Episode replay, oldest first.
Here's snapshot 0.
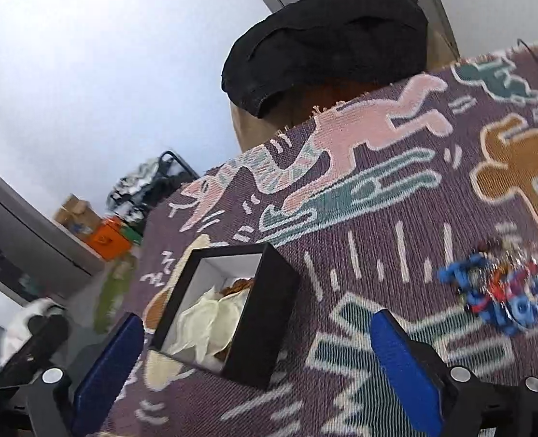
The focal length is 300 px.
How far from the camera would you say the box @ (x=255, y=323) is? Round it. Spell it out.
nine inches
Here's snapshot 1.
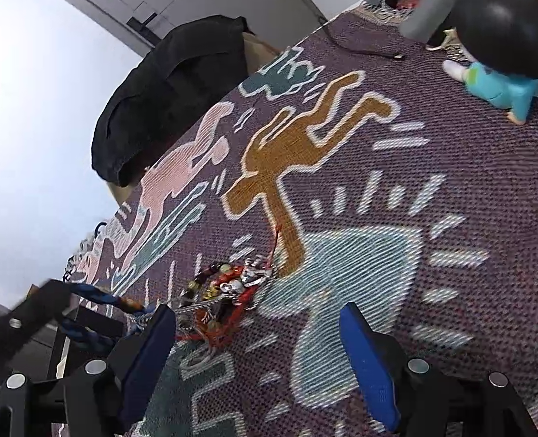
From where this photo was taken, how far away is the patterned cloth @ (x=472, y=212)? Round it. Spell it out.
five inches
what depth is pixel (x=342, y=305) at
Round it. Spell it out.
six inches
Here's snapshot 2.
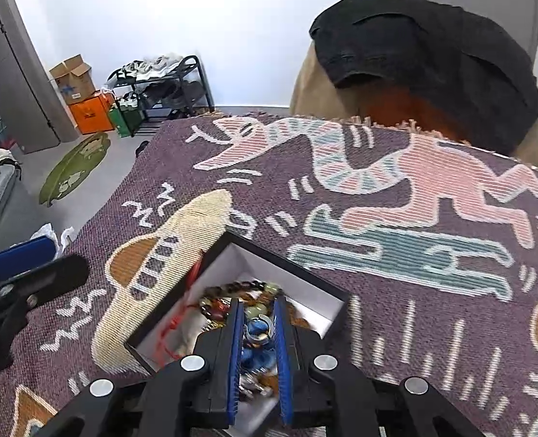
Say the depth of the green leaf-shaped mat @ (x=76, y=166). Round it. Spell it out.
seventy-four inches
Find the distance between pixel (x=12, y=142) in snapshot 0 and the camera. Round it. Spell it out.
sixty-seven inches
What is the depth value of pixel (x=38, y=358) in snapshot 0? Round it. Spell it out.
five inches
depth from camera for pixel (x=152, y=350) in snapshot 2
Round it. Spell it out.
seven inches
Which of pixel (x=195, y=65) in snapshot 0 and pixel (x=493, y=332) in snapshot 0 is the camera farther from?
pixel (x=195, y=65) in snapshot 0
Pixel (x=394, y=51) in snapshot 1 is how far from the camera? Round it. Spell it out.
nine inches
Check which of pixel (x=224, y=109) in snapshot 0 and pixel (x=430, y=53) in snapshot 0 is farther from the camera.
pixel (x=224, y=109) in snapshot 0
